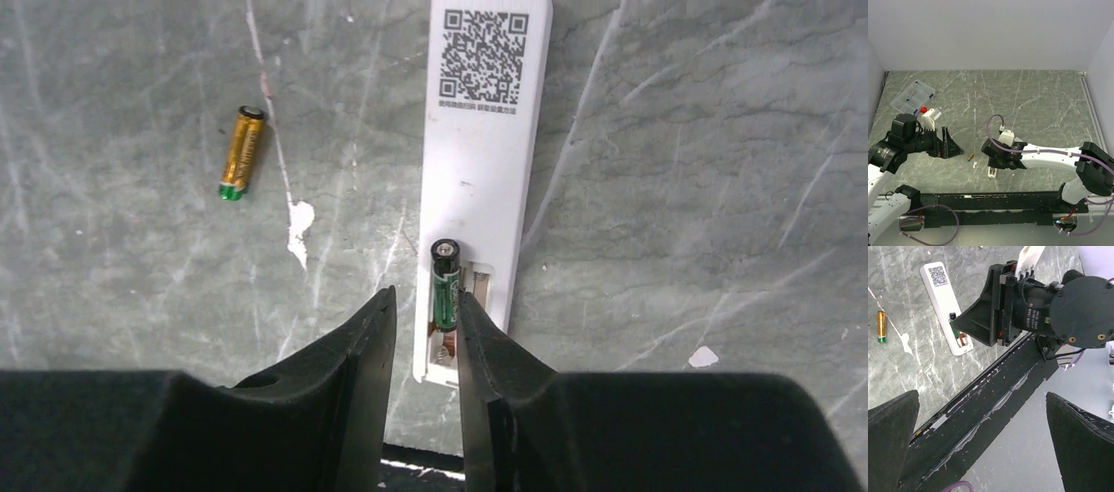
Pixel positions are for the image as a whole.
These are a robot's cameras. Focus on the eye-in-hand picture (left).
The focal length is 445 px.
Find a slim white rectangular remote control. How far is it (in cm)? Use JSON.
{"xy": [482, 154], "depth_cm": 14.4}
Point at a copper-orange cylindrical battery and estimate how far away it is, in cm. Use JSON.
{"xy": [242, 153], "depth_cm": 18.9}
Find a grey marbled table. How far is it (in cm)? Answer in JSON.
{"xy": [666, 205], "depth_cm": 15.3}
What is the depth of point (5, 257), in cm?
28.4
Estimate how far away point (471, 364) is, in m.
0.086
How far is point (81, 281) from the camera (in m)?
0.269
